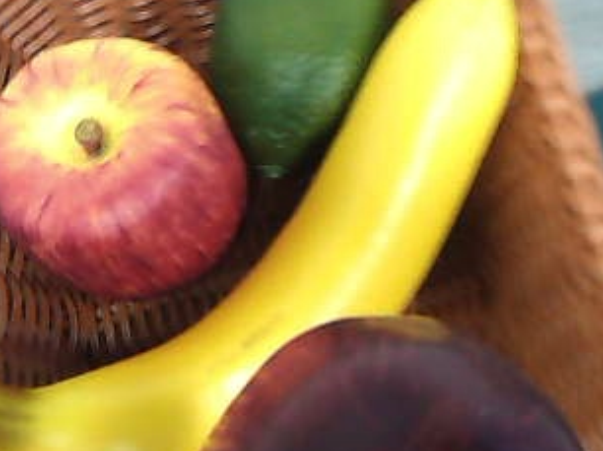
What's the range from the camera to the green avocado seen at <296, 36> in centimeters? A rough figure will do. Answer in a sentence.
From where the picture was taken, the green avocado seen at <296, 36> is about 27 cm away.

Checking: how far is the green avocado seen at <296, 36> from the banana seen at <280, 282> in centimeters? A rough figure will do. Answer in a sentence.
The Euclidean distance from the green avocado seen at <296, 36> to the banana seen at <280, 282> measures 7 cm.

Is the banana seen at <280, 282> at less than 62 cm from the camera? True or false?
true

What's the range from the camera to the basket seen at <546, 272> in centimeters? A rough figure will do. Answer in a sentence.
The basket seen at <546, 272> sits 26 cm from the camera.

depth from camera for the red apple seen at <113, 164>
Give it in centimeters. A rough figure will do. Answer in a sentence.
The red apple seen at <113, 164> sits 25 cm from the camera.

